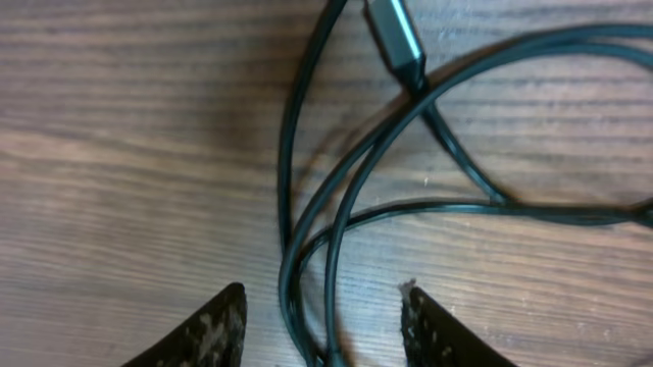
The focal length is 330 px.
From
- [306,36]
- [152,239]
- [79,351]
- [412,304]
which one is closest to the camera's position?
[412,304]

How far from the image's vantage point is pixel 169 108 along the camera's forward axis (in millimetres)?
120

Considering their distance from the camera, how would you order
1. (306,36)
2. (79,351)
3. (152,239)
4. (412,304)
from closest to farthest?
(412,304) → (306,36) → (152,239) → (79,351)

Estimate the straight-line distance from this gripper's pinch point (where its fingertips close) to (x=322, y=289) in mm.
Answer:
54

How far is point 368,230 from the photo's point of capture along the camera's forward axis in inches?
5.32

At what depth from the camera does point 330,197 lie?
130 millimetres

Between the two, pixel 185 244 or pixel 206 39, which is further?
pixel 185 244

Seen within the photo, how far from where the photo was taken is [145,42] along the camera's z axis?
0.366 feet

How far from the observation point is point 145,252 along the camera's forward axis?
14.4 centimetres

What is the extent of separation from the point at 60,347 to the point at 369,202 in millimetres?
175

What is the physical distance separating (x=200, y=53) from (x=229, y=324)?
8.7 cm

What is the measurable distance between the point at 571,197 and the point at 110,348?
223mm

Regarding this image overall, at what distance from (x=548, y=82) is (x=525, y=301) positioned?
3.70 inches

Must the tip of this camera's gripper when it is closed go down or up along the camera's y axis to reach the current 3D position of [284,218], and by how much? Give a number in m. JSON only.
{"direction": "up", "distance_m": 0.020}

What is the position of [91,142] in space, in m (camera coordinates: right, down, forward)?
(-0.090, -0.016, 0.126)

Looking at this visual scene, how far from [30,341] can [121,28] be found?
166mm

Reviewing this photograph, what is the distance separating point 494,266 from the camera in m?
0.139

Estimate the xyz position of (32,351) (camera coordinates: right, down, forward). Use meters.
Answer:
(-0.152, 0.086, 0.170)

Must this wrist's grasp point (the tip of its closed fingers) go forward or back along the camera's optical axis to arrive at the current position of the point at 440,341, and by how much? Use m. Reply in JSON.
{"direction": "back", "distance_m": 0.030}

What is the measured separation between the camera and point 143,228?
0.139m

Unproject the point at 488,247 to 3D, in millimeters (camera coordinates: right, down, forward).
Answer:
(66, 26, 136)

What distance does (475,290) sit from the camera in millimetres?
144

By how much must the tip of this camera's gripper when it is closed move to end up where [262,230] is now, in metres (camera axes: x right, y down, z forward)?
(-0.026, -0.014, 0.042)

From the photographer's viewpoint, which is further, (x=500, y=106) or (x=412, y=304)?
(x=500, y=106)

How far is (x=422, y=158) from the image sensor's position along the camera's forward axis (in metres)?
0.123

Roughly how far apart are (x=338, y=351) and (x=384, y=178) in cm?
8.8

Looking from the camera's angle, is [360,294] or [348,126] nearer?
[348,126]
